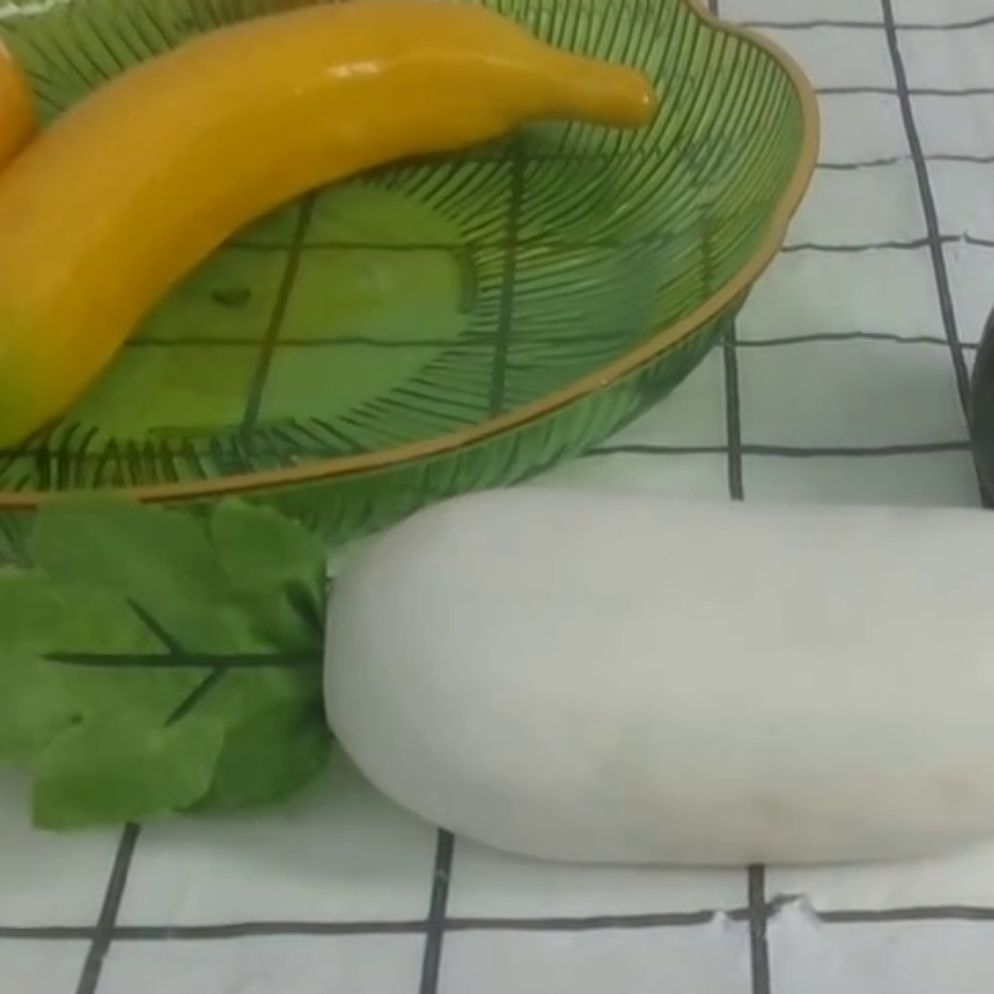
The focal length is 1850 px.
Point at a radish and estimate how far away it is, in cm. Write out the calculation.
Location: (639, 678)
Edges: (523, 853), (540, 487)
Apparent size = √((540 − 523)² + (853 − 487)²) = 366 px
Actual size ≈ 5.5 cm
Depth = focal length × actual size ÷ apparent size = 1850 × 5.5 ÷ 366 = 27.8 cm
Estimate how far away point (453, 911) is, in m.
0.279
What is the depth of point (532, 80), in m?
0.425
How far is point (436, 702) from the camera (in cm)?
25.9
